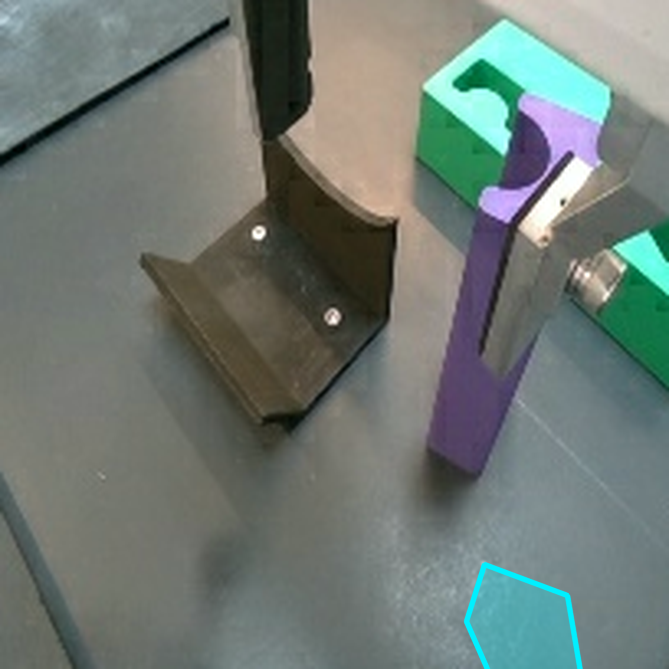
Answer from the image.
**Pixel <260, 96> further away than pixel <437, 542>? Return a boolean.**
False

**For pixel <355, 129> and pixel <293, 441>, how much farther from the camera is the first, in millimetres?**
Measured from the camera, pixel <355, 129> sits behind pixel <293, 441> by 115 millimeters.

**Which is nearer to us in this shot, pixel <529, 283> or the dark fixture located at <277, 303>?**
In the comparison between pixel <529, 283> and the dark fixture located at <277, 303>, the closer to the camera is pixel <529, 283>.

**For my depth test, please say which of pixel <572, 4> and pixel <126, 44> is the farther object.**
Comparing pixel <126, 44> and pixel <572, 4>, the more distant object is pixel <126, 44>.

